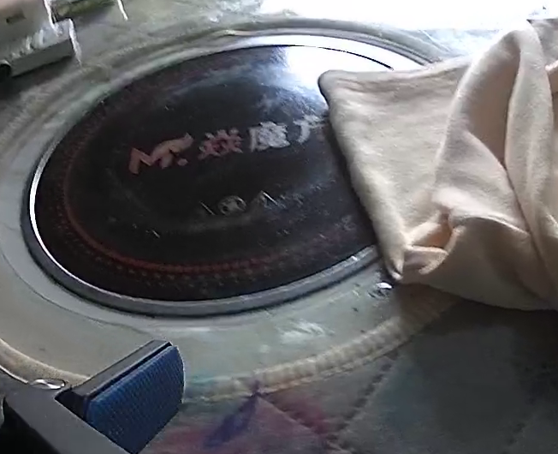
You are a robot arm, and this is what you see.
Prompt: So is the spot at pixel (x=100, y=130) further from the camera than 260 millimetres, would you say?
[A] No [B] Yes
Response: B

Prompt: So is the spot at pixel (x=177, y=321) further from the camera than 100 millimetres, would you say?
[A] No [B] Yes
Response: B

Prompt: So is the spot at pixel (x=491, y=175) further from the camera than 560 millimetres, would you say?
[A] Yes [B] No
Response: B

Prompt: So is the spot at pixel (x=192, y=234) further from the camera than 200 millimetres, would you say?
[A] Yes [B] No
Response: A

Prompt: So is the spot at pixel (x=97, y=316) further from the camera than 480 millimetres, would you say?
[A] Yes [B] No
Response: B

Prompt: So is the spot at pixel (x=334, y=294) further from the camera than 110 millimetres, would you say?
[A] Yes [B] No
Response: A

